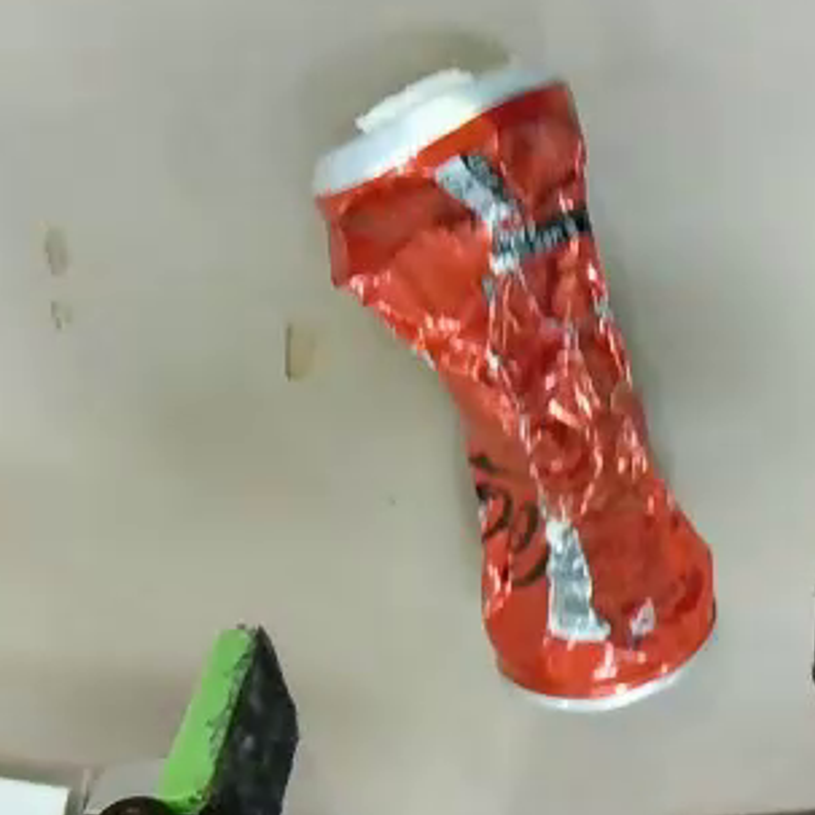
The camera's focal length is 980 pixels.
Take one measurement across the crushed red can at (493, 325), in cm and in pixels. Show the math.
Physical span ≈ 13.3 cm
Edges: (420, 81), (609, 707)
Span in pixels = √((609 − 420)² + (707 − 81)²) = 654 px
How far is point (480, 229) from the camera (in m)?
0.165
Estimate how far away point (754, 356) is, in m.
0.227
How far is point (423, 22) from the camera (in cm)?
19.2
